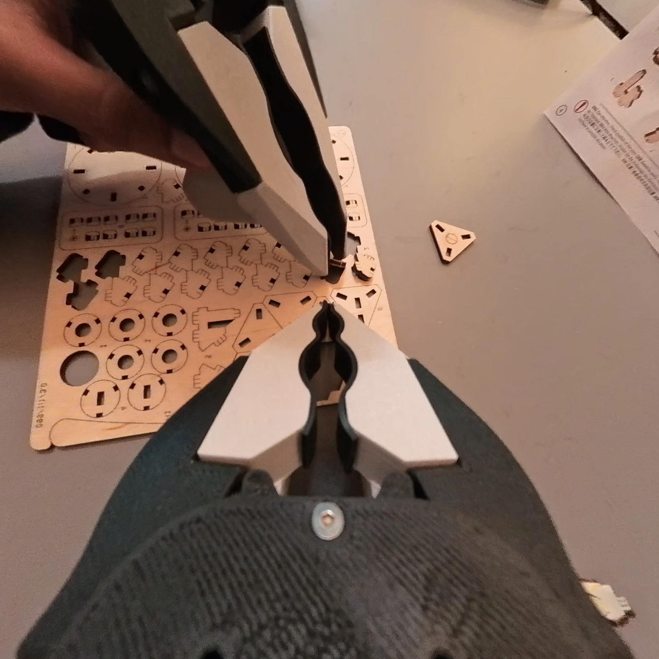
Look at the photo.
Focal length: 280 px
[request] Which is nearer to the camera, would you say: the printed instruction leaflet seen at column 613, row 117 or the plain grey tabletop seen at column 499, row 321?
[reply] The plain grey tabletop.
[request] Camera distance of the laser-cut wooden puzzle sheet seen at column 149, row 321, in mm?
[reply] 148 millimeters.
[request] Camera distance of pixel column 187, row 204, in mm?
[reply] 169 millimeters.
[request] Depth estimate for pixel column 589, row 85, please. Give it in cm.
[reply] 19.7 centimeters.
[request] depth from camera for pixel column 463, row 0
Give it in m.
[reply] 0.251 meters.
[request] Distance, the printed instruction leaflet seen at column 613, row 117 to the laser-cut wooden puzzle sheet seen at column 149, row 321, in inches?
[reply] 12.9 inches.
